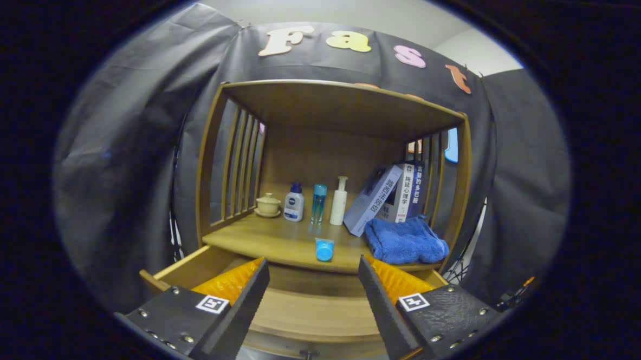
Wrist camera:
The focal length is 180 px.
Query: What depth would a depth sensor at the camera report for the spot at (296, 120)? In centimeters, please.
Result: 53.5 centimetres
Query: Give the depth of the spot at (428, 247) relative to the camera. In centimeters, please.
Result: 28.4 centimetres
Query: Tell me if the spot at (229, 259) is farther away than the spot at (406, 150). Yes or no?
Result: no
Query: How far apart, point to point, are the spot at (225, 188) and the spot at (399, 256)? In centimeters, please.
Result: 42.8 centimetres
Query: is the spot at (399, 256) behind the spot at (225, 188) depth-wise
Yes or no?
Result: no
